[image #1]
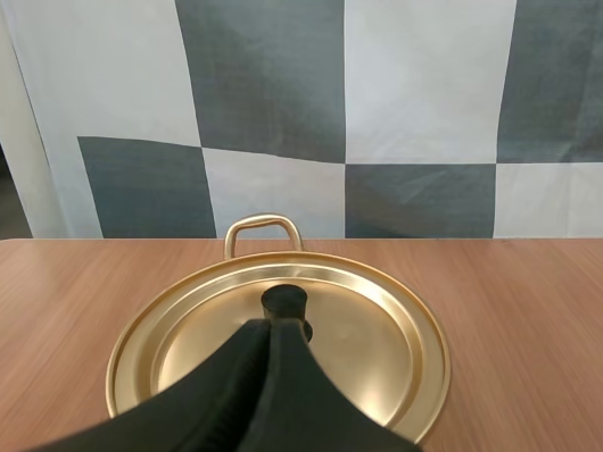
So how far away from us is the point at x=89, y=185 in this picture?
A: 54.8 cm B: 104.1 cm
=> A: 54.8 cm
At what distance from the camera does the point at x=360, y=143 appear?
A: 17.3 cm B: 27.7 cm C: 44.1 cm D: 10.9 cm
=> C: 44.1 cm
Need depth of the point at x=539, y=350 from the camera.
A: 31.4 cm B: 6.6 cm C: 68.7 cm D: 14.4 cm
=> A: 31.4 cm
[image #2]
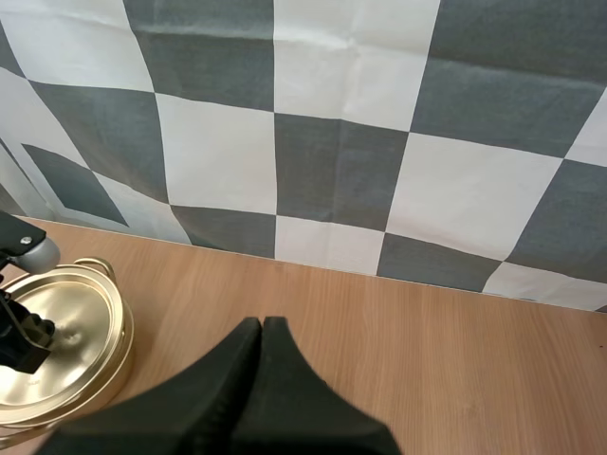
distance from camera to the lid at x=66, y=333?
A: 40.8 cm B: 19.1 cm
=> A: 40.8 cm
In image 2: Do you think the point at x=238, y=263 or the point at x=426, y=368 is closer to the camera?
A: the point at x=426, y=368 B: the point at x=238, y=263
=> A: the point at x=426, y=368
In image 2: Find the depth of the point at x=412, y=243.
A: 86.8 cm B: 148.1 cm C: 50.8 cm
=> C: 50.8 cm
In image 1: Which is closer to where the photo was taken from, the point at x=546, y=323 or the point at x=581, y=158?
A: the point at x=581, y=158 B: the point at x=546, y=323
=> B: the point at x=546, y=323
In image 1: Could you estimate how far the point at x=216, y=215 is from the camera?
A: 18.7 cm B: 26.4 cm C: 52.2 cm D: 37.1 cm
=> C: 52.2 cm
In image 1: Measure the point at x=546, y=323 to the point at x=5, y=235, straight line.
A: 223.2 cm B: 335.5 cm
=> A: 223.2 cm
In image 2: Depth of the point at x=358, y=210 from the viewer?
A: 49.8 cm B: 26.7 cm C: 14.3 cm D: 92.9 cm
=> A: 49.8 cm
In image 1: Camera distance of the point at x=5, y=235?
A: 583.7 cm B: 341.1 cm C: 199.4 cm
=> C: 199.4 cm
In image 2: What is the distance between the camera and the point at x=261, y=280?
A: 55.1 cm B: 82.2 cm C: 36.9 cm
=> A: 55.1 cm
